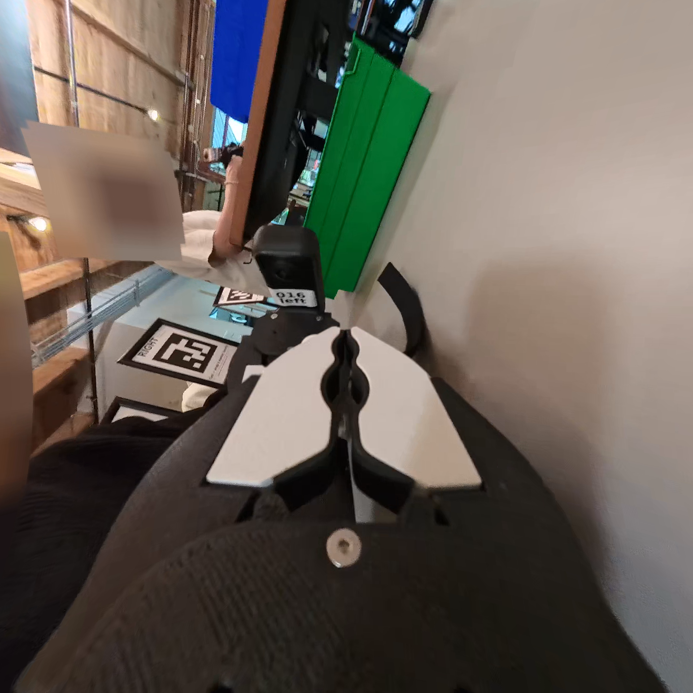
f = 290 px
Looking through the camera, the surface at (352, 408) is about 24.4cm away.
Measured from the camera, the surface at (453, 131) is 25.5cm away.
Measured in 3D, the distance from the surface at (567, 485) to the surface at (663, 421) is 3.3cm.
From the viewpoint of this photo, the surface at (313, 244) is 19.4cm away.
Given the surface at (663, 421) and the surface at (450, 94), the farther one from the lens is the surface at (450, 94).
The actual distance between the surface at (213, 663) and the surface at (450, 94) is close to 39.6cm.
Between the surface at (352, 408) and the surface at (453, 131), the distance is 25.6cm.
